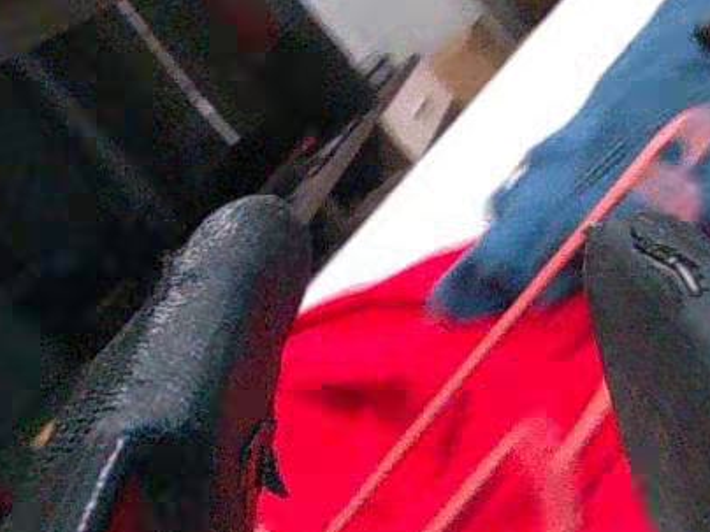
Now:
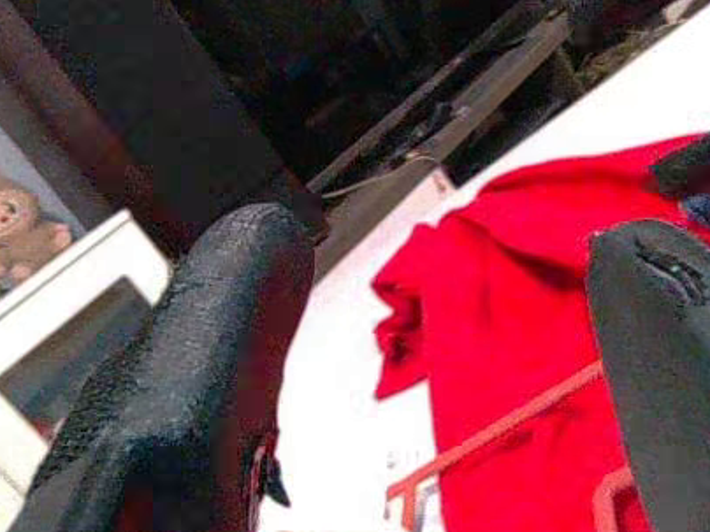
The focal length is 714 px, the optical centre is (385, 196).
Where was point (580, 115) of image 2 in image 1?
[356, 250]
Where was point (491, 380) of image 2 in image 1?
[324, 494]
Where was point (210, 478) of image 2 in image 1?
on the gripper
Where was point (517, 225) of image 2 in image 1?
[319, 354]
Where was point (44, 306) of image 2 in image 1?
out of view
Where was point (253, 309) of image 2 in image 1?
on the gripper
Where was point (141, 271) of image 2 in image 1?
out of view
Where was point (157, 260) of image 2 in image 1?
out of view
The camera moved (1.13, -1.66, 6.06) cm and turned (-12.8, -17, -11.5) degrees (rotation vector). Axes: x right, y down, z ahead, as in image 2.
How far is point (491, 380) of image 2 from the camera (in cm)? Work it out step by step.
Match in image 1: (324, 494)
Lens distortion: small
With the camera's turn undone = (324, 494) rotated by (12.8, 17, 11.5) degrees = (495, 326)
Parallax in y = 326 - 380 = -54 px
Pixels from centre = 326 - 196 = 130 px
Depth = (focal length * move down - pixels from centre * move ahead) / parallax = (714 * (-1.66) - 130 * 6.06) / (-54) = (-1185.24 - 787.8) / (-54) = -1973.04 / (-54) = 36.5 cm
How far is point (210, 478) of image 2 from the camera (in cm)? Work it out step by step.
Match in image 1: it moves with the camera, so can't triangulate
Depth ≈ 6.3 cm
